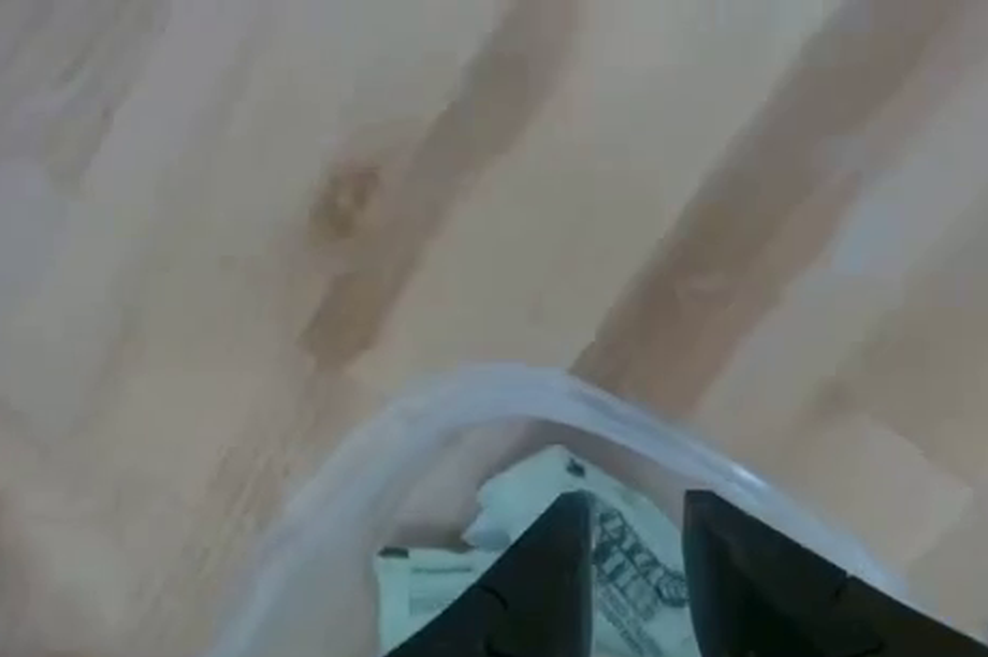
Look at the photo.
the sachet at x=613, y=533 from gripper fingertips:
34 mm
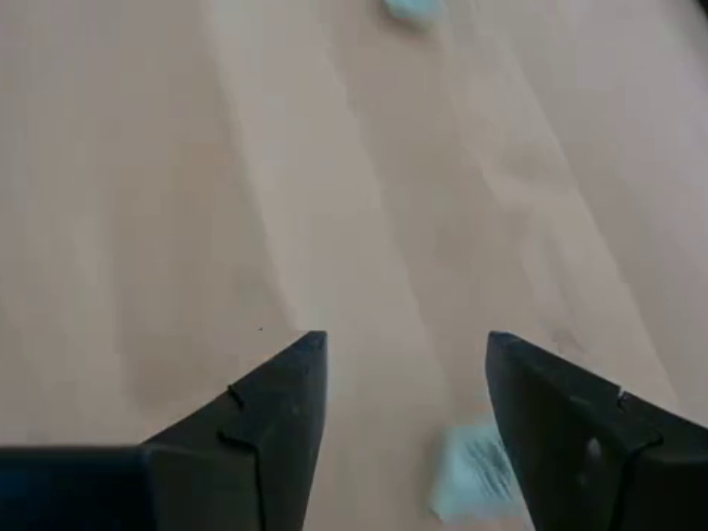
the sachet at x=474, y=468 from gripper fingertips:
71 mm
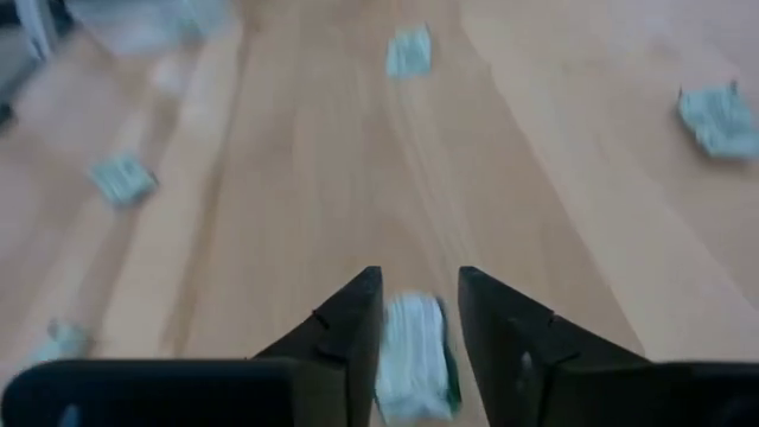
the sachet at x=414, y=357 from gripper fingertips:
58 mm
